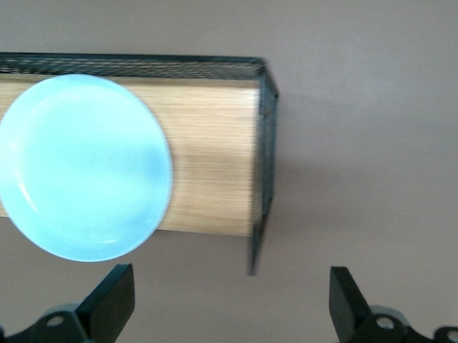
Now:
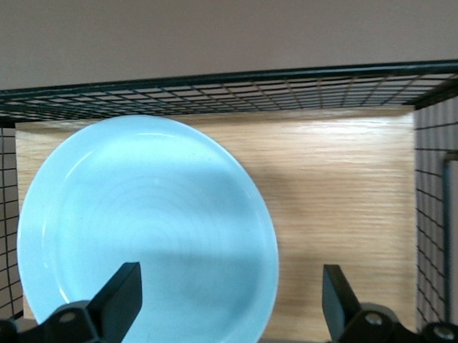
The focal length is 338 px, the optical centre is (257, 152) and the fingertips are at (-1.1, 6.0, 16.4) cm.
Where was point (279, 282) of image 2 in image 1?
[172, 192]
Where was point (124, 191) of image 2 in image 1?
[71, 127]
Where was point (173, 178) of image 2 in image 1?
[107, 120]
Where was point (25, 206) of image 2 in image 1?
out of view
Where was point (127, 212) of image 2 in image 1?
[74, 143]
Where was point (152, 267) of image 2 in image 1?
[92, 181]
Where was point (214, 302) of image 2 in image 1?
[131, 205]
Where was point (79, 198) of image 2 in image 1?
[38, 131]
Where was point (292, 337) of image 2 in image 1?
[182, 229]
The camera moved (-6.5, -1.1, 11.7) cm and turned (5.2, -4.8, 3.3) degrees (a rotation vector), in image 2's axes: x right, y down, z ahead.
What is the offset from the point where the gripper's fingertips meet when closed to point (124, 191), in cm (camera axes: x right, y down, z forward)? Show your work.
In image 1: (71, 127)
Lens distortion: small
Without the rotation = (71, 127) rotated by (-5.2, 4.8, -3.3) degrees = (106, 168)
Shift in y = 168 - 191 = -23 px
Pixels from centre = 168 - 152 = 16 px
Depth = (focal length * move down - pixels from centre * move ahead) / shift = (338 * (-1.1) - 16 * 11.7) / (-23) = (-371.8 - 187.2) / (-23) = -559 / (-23) = 24.3 cm
Right of the camera = (x - centre x) * depth / focal length = (124 - 257) * 24.3 / 338 = -9.6 cm
Down from the camera = (y - centre y) * depth / focal length = (191 - 152) * 24.3 / 338 = 2.8 cm
Offset = (right, down, depth) - fingertips = (-9.6, 2.8, 24.3) - (-1.1, 6.0, 16.4) = (-8.5, -3.2, 7.9) cm
Is that point where the fingertips would close? no
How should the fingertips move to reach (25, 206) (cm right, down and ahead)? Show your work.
In image 1: out of view, so can't triangulate
Depth by eye ≈ 23.7 cm
Right of the camera = (x - centre x) * depth / focal length = (25 - 257) * 23.7 / 338 = -16.3 cm
Down from the camera = (y - centre y) * depth / focal length = (206 - 152) * 23.7 / 338 = 3.8 cm
Offset = (right, down, depth) - fingertips = (-16.3, 3.8, 23.7) - (-1.1, 6.0, 16.4) = (-15.2, -2.2, 7.3) cm
Is that point where the fingertips would close? no
